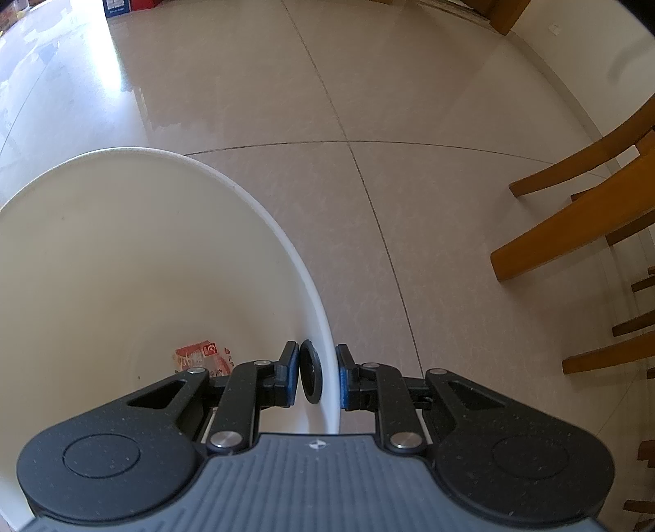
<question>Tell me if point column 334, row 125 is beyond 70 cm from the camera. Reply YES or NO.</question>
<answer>NO</answer>
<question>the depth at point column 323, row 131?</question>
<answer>49.0 cm</answer>
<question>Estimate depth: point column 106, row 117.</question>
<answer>42.0 cm</answer>
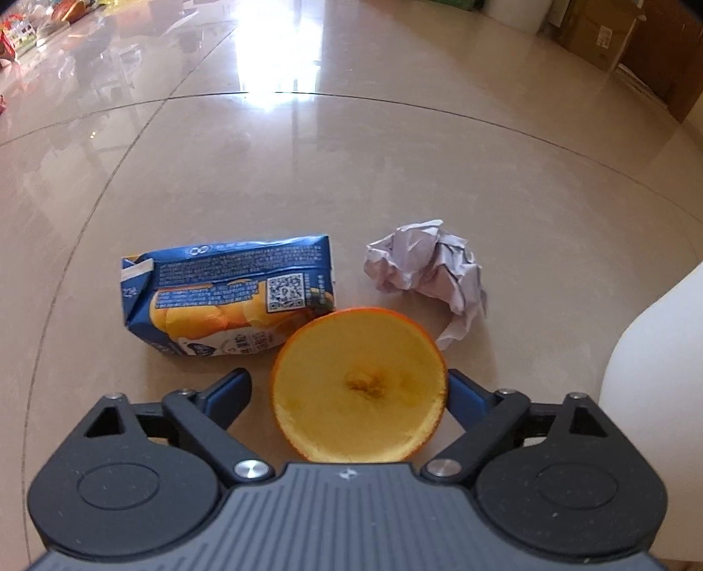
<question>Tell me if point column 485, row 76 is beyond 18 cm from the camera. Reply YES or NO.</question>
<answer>YES</answer>
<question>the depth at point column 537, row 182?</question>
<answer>28.1 cm</answer>
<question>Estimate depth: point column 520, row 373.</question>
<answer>19.2 cm</answer>
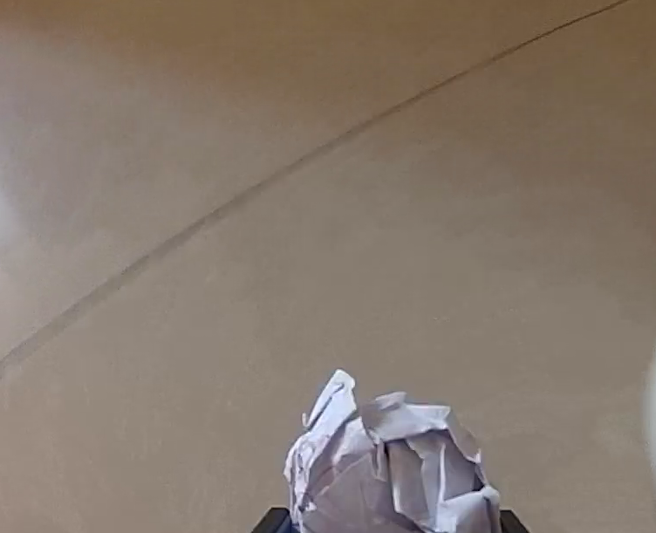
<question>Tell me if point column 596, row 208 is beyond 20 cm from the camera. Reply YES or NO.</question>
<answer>YES</answer>
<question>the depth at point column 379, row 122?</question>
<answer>47.3 cm</answer>
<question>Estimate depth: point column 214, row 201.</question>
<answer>44.3 cm</answer>
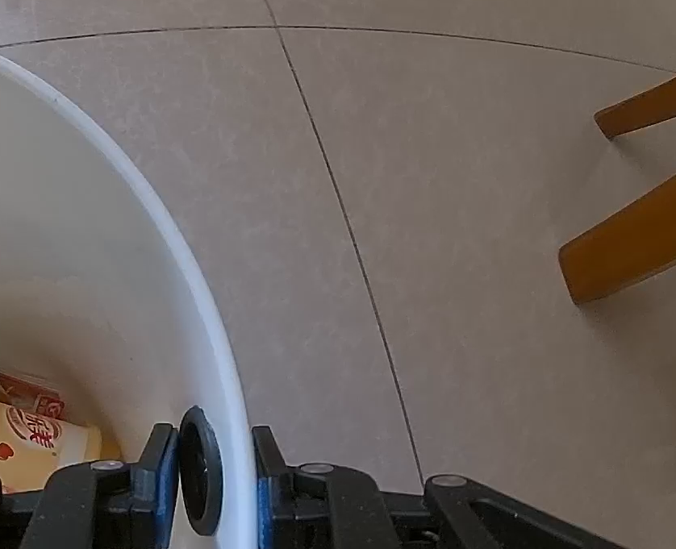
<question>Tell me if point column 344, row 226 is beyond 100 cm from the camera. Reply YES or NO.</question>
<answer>NO</answer>
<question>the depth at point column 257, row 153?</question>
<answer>44.6 cm</answer>
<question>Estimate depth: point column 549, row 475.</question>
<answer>44.9 cm</answer>
